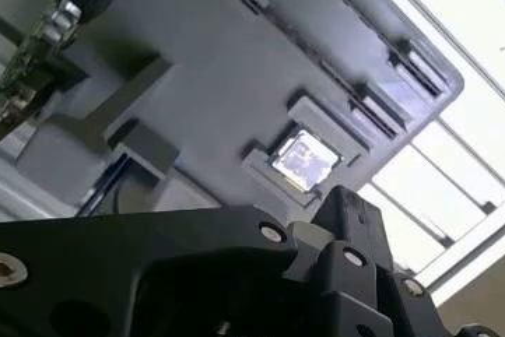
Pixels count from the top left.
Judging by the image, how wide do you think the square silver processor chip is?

approx. 3.5 centimetres

